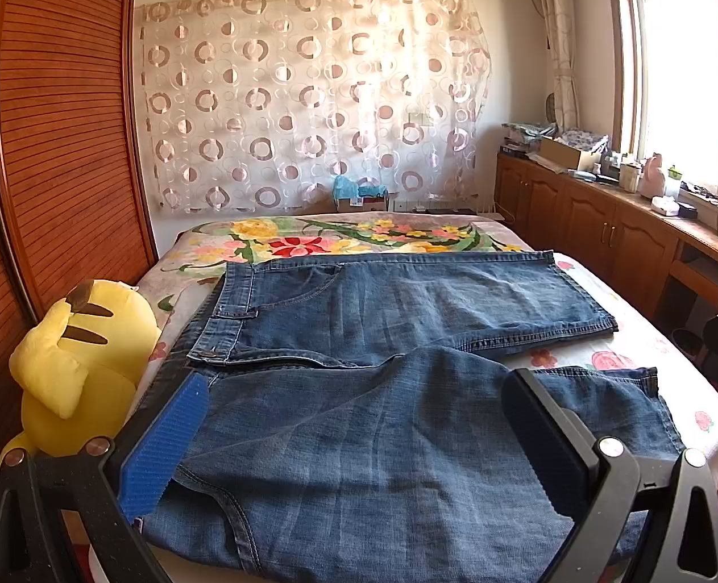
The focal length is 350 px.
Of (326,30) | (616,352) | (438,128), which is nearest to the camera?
(616,352)

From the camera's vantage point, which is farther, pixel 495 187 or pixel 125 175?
pixel 495 187

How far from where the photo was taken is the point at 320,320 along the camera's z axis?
41.1 centimetres

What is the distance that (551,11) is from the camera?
136.1 cm

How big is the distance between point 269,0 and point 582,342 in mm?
2158

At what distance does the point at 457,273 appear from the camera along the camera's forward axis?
50.9 cm

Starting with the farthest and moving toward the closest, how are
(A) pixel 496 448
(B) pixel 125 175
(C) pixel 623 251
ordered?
(C) pixel 623 251 > (B) pixel 125 175 > (A) pixel 496 448

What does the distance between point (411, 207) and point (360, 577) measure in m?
2.218

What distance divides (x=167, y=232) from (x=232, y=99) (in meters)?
0.963

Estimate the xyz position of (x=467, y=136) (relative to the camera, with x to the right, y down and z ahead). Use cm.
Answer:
(70.9, -99.6, 204.9)

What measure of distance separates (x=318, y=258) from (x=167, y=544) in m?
0.427

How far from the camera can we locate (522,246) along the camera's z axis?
1.294 metres

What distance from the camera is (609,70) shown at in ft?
4.258

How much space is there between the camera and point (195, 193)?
1960 mm

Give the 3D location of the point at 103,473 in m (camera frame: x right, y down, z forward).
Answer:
(-0.055, 0.040, 0.054)

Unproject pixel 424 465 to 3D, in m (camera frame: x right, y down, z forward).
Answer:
(0.050, 0.131, 0.240)

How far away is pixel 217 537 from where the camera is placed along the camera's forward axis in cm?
17.6

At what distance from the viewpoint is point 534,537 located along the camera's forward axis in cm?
17.1

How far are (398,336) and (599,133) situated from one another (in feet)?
6.670

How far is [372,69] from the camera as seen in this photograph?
5.804 feet

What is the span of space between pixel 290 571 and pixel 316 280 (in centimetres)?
36.9

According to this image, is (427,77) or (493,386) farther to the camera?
(427,77)

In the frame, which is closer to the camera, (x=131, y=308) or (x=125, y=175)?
(x=131, y=308)
